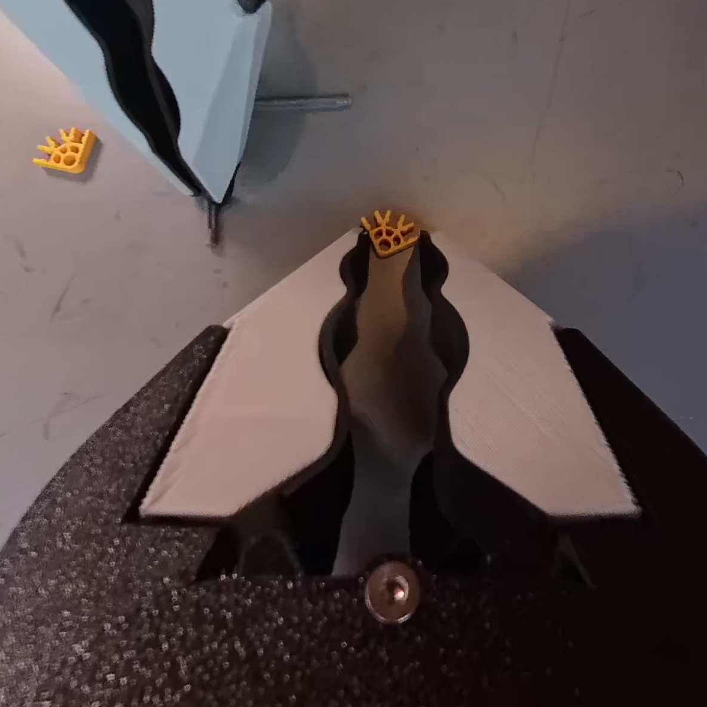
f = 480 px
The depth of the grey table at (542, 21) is 14.9 cm.
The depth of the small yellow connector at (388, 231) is 14.9 cm.
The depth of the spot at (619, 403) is 7.8 cm.
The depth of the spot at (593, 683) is 4.8 cm.
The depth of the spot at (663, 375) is 14.2 cm.
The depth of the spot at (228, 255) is 15.6 cm.
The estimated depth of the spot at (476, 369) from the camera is 8.6 cm.
